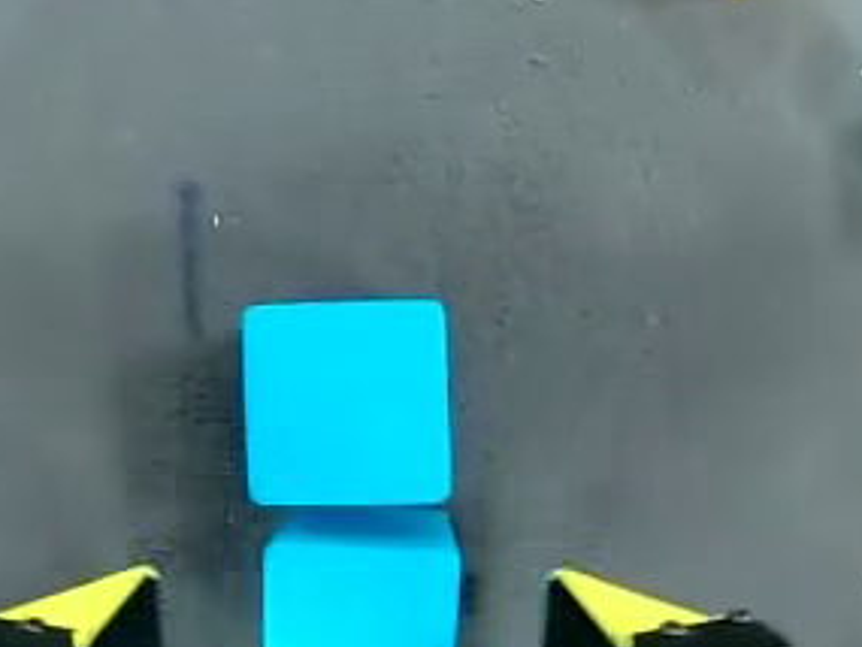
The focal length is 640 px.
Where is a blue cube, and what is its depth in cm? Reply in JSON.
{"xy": [352, 427], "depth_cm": 9.1}
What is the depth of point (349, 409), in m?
0.091
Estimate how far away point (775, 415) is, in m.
0.114
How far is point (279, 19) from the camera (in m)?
0.125
